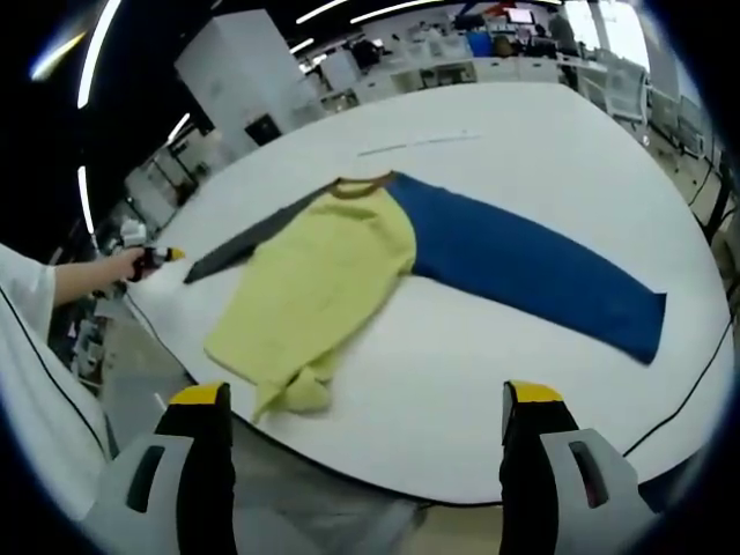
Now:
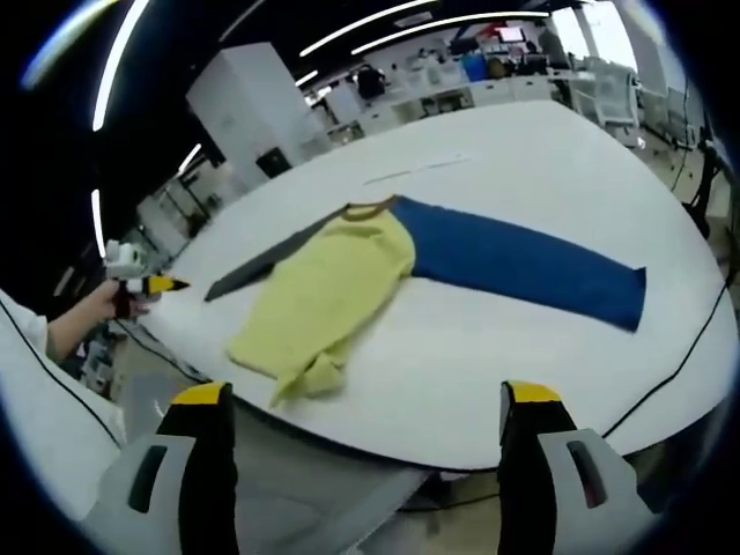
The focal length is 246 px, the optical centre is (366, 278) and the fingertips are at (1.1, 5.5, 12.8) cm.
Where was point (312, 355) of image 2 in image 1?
[295, 368]
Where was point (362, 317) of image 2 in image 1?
[353, 324]
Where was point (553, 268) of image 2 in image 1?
[567, 279]
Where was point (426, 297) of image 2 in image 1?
[426, 300]
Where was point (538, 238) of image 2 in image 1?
[549, 238]
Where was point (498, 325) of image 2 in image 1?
[507, 344]
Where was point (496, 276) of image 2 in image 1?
[504, 282]
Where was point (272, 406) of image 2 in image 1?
[254, 418]
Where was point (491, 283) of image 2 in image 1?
[499, 291]
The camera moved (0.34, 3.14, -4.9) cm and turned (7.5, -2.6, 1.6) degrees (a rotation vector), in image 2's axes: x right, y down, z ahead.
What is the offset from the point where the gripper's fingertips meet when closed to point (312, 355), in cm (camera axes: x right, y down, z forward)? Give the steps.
In image 1: (295, 368)
Lens distortion: small
With the camera's turn undone = (295, 368) rotated by (-7.5, 2.6, -1.6) degrees = (306, 407)
Disparity in y = 407 - 355 = 52 px
Pixels from centre = 407 - 278 = 129 px
Depth = (focal length * move down - pixels from centre * move ahead) / disparity = (246 * 3.14 - 129 * (-4.9)) / 52 = (772.44 - (-632.1)) / 52 = 1404.54 / 52 = 27.0 cm
Right of the camera ~ -6.2 cm
Down from the camera ~ 8.8 cm
From the fingertips = (right, down, depth) - fingertips = (-6.2, 8.8, 27.0) - (1.1, 5.5, 12.8) = (-7.3, 3.3, 14.2) cm
Between the fingers? no
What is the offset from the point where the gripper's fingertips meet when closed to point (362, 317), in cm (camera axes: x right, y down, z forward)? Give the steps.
In image 1: (353, 324)
Lens distortion: small
With the camera's turn undone = (353, 324) rotated by (-7.5, 2.6, -1.6) degrees = (366, 358)
Disparity in y = 358 - 317 = 41 px
Pixels from centre = 358 - 278 = 80 px
Depth = (focal length * move down - pixels from centre * move ahead) / disparity = (246 * 3.14 - 80 * (-4.9)) / 41 = (772.44 - (-392)) / 41 = 1164.44 / 41 = 28.4 cm
Right of the camera = (x - centre x) * depth / focal length = (362 - 366) * 28.4 / 246 = -0.5 cm
Down from the camera = (y - centre y) * depth / focal length = (317 - 278) * 28.4 / 246 = 4.5 cm
From the fingertips = (right, down, depth) - fingertips = (-0.5, 4.5, 28.4) - (1.1, 5.5, 12.8) = (-1.6, -1.0, 15.6) cm
Between the fingers? no
